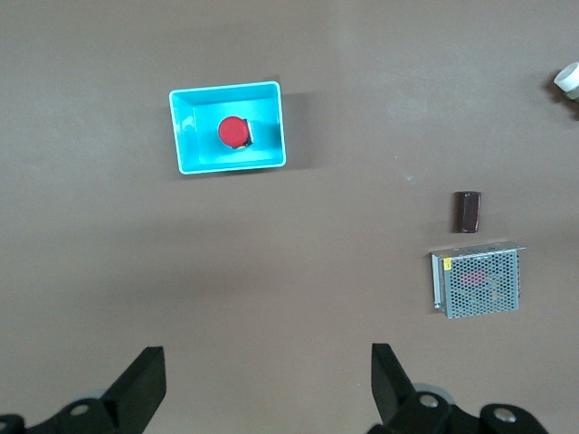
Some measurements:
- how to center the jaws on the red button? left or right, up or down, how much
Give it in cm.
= 6.6 left, then 15.5 up
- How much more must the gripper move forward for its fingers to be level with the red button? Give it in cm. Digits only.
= 30.4
